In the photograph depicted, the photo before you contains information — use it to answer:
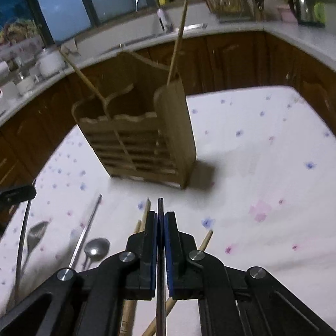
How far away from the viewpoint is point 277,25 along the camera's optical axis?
2.432 ft

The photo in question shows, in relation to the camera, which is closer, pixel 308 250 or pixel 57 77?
pixel 308 250

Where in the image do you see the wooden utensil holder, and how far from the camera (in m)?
(140, 144), 0.237 m

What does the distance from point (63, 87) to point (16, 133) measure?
55.4cm

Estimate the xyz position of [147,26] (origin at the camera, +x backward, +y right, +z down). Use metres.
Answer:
(-1.337, -0.153, -1.161)

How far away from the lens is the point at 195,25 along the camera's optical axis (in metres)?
1.123

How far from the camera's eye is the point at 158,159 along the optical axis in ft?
0.803

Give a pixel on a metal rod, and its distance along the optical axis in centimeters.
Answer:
(86, 234), 25.0 centimeters

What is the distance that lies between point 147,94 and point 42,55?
1.688 metres

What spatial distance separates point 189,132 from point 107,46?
1.717 meters

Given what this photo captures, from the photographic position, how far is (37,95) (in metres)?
1.043

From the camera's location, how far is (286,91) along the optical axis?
0.378m

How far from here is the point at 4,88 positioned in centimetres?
109.5

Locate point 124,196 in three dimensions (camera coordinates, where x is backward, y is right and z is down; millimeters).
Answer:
(-285, -63, 41)

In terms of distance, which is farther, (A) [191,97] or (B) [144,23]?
(B) [144,23]

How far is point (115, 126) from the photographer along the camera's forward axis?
0.228 metres

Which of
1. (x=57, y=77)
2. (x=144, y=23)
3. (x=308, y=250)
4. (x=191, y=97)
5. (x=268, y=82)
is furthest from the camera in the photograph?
(x=144, y=23)

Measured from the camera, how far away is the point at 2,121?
31.18 inches

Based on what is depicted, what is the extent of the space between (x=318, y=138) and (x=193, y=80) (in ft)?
3.263
